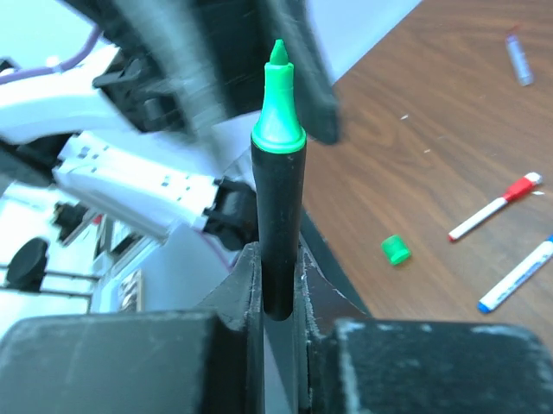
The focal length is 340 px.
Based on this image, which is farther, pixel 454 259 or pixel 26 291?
pixel 26 291

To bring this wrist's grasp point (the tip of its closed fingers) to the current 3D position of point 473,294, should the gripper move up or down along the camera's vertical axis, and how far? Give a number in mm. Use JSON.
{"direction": "down", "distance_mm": 69}

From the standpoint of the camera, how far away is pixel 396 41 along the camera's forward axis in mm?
648

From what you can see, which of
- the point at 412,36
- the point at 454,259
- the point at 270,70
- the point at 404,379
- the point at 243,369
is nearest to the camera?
the point at 404,379

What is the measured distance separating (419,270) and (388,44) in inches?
18.71

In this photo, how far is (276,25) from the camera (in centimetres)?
12.0

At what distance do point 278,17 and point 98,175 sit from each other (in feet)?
1.26

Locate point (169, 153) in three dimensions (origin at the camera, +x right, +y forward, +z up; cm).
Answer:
(-24.3, 72.4, 12.7)

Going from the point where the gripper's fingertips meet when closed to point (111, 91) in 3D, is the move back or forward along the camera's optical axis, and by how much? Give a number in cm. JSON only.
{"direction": "forward", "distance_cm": 11.5}

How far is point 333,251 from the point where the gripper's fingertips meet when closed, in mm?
357

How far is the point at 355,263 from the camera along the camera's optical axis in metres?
0.46

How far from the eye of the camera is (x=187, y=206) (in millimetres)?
446

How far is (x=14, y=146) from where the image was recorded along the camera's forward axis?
1.235 ft

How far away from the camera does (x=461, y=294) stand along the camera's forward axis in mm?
361

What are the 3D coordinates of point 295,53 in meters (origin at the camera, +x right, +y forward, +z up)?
(0.004, 0.106, 0.050)

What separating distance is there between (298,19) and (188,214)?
37.4cm

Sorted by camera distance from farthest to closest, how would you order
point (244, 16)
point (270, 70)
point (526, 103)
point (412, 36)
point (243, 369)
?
1. point (412, 36)
2. point (526, 103)
3. point (244, 16)
4. point (270, 70)
5. point (243, 369)

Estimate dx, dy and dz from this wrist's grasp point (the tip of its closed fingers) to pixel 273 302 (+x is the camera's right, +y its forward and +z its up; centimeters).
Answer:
(-0.2, -1.9, -1.7)

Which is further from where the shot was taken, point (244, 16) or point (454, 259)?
point (454, 259)

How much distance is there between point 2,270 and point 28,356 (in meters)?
2.41

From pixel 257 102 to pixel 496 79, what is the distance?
1.465 ft

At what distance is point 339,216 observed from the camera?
0.52 metres

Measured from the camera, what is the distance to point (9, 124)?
1.137 feet

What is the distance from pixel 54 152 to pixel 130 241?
2.354 ft

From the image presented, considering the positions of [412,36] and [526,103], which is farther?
[412,36]

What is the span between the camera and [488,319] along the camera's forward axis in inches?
13.16

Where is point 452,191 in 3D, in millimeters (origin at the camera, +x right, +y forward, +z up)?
(212, 425, 26)
